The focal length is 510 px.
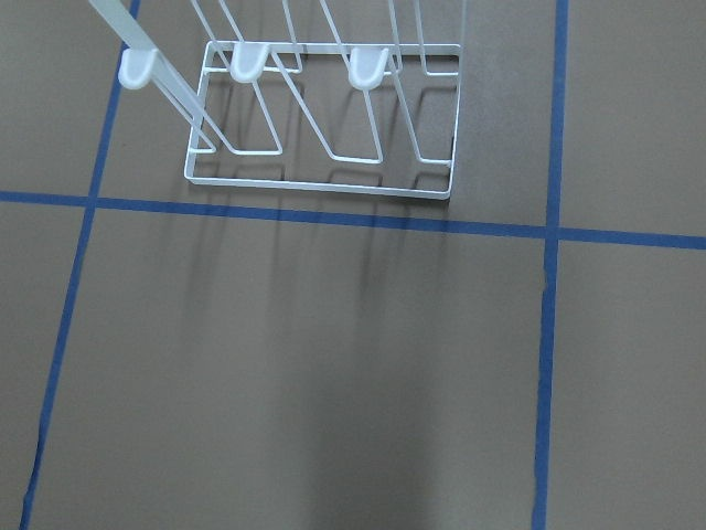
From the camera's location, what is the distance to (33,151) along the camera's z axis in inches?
19.08

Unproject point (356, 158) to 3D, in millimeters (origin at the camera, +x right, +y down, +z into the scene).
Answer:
(2, -89, 431)

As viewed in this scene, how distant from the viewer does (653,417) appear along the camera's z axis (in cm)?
36.3

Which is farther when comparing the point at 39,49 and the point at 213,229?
the point at 39,49

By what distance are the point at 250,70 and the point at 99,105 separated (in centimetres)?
27.4

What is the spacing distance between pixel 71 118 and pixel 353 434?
392 millimetres

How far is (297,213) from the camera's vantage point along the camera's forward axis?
0.433 m

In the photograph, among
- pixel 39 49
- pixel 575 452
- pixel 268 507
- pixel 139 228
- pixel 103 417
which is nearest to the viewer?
pixel 575 452

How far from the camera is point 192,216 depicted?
0.447 m

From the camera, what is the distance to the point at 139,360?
1.407 feet

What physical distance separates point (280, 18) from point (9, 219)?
0.314 meters

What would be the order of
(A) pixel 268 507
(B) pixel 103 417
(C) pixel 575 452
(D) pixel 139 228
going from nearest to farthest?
(C) pixel 575 452, (A) pixel 268 507, (B) pixel 103 417, (D) pixel 139 228

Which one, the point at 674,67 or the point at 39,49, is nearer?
the point at 674,67

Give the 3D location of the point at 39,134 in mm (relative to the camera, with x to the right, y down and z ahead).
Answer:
(-302, -124, 488)

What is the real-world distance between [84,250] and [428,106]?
329 mm

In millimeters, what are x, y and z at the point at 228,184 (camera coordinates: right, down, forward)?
(-109, -68, 445)

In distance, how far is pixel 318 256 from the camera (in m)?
0.423

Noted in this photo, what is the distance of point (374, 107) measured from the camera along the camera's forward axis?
1.445ft

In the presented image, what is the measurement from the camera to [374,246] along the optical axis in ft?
1.370

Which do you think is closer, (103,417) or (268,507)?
(268,507)

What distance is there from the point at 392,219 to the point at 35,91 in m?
0.376

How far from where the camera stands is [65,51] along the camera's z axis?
1.645 feet

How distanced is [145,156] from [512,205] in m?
0.326
